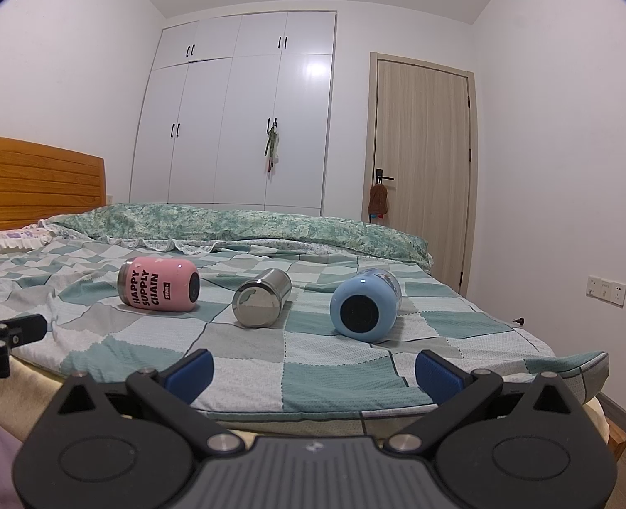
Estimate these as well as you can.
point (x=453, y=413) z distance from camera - 6cm
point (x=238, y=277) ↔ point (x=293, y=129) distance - 196cm
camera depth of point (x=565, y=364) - 18cm
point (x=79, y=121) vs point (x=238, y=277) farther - point (x=79, y=121)
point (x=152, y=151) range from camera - 236cm
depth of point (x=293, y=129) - 228cm
